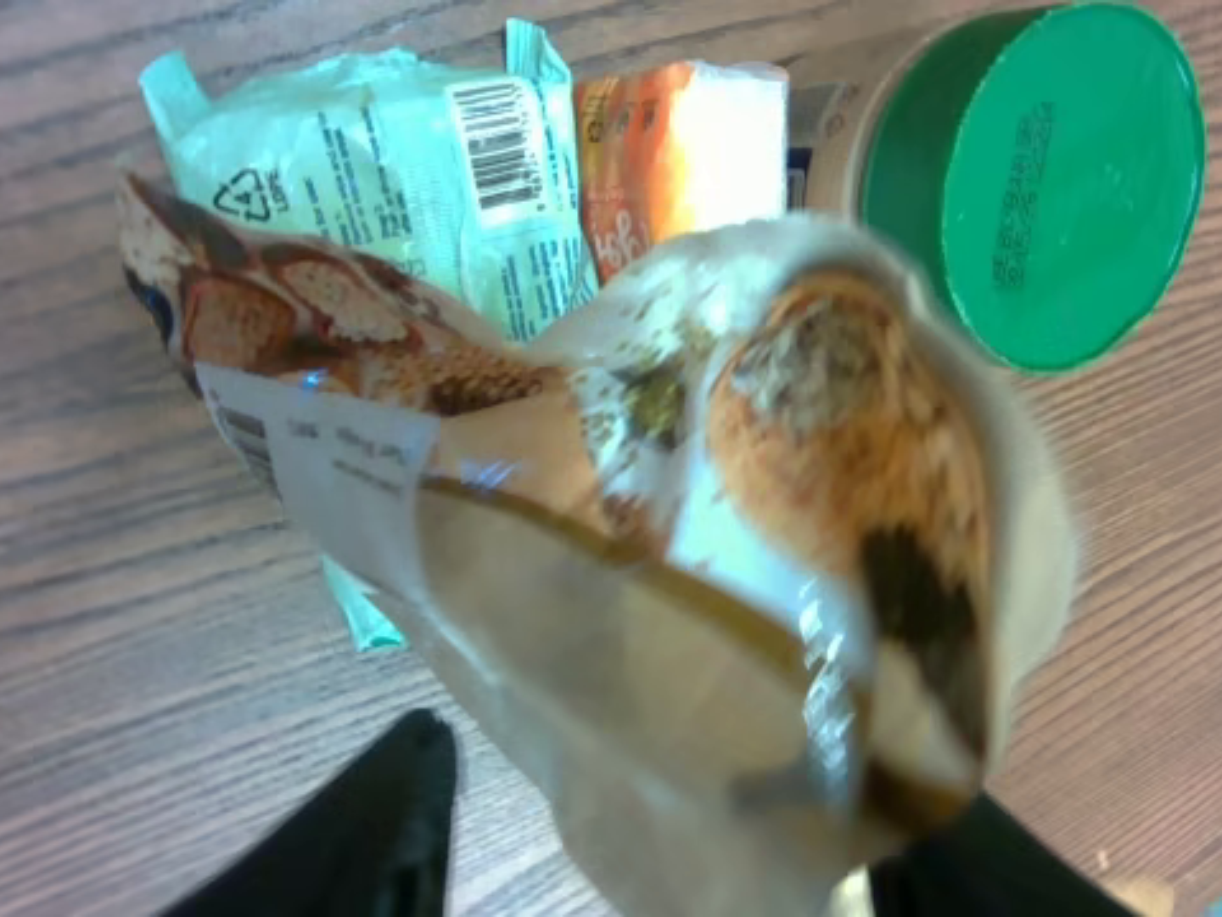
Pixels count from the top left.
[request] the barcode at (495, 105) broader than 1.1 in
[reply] no
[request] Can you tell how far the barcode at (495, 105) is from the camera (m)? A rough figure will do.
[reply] about 0.15 m
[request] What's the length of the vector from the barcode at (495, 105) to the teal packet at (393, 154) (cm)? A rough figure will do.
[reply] about 2 cm
